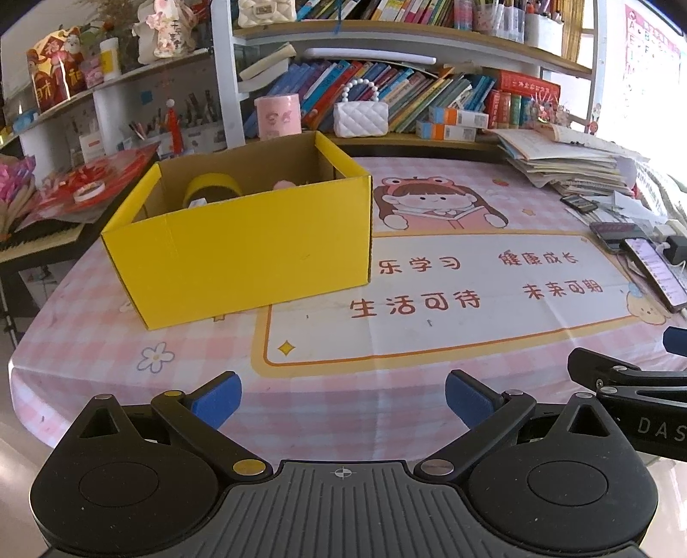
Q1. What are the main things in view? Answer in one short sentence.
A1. A table with a patterned cover holds a yellow box, stacked papers and phones, with shelves of books behind it and a black gripper in front.

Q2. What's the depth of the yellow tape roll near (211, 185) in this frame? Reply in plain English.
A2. Depth: 366 mm.

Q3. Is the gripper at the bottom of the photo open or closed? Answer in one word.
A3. Open

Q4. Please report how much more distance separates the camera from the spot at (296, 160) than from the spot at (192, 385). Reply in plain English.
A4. The spot at (296, 160) is 179 mm farther back.

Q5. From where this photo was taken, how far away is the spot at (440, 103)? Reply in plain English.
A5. It's roughly 669 mm from the lens.

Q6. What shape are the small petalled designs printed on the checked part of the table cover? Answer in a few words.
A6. Flower-shaped

